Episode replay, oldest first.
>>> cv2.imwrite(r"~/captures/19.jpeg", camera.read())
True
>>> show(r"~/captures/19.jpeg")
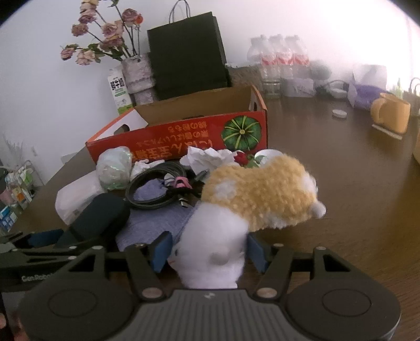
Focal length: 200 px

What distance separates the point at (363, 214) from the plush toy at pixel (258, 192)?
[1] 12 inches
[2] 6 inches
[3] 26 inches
2
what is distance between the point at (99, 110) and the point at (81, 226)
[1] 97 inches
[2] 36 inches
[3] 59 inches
2
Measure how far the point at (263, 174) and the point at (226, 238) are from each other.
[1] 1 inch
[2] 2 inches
2
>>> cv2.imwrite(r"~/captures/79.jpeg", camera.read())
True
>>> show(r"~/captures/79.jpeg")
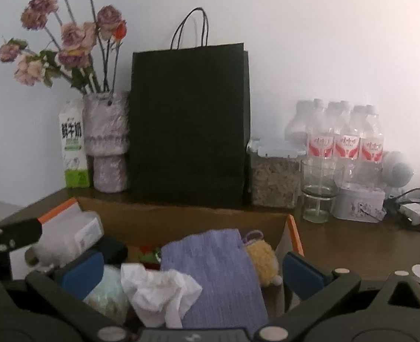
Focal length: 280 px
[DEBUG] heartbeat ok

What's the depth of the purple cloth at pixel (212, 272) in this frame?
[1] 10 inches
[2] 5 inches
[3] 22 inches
1
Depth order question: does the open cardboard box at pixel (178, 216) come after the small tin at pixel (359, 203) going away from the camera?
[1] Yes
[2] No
2
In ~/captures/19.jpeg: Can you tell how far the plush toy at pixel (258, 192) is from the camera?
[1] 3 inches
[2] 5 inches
2
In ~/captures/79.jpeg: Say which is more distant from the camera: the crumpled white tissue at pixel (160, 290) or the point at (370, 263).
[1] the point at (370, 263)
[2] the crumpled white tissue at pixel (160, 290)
1
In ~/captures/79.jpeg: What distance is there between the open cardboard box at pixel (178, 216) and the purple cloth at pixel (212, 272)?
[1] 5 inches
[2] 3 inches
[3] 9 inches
1
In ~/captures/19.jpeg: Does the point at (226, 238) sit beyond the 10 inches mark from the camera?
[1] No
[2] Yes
1
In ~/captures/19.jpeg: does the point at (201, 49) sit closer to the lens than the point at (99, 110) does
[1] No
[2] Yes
2
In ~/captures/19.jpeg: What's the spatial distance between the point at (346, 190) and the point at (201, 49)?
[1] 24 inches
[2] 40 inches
1
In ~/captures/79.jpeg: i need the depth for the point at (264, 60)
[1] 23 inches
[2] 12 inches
1
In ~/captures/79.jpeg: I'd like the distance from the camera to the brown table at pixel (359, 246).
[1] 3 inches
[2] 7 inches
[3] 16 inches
3
